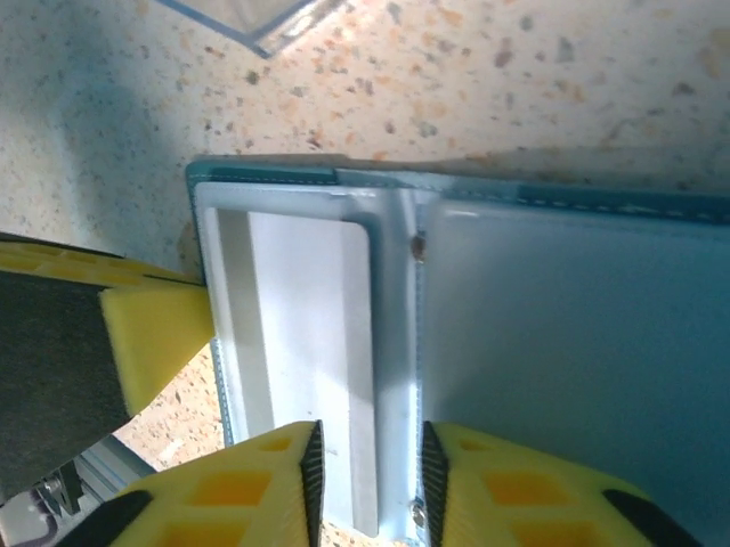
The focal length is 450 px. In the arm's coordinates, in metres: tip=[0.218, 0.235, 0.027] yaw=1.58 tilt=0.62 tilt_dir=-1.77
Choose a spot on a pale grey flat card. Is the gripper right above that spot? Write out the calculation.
Pale grey flat card: at (309, 343)
Going straight down, the gripper lands at: (402, 414)
Error right in the image ≈ -0.025 m
Error up in the image ≈ 0.012 m
Image right, in the arm's axes = (cos(yaw), sin(yaw)) = (cos(1.58), sin(1.58)) = (-0.009, 1.000)
Image up, in the arm's axes = (-sin(yaw), cos(yaw)) = (-1.000, -0.009)
Move = error right × image right + error up × image up = -0.025 × (-0.009, 1.000) + 0.012 × (-1.000, -0.009) = (-0.012, -0.025) m
Target = tip + move = (0.218, 0.235) + (-0.012, -0.025) = (0.206, 0.210) m
Length of the move = √((-0.012)² + (-0.025)²) = 0.028 m
Lined up (within 0.02 m)? 0.028 ≥ 0.02, so no
